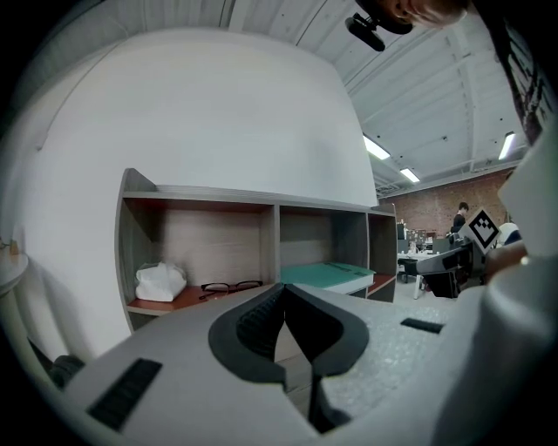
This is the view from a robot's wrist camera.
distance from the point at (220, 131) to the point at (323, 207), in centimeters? 39.0 cm
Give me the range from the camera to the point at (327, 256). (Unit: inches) 18.0 in
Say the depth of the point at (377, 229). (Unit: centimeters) 54.3 cm
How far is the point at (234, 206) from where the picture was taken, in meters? 0.272 m
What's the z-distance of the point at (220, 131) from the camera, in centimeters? 34.7 cm
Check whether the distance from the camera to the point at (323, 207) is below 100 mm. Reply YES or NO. NO
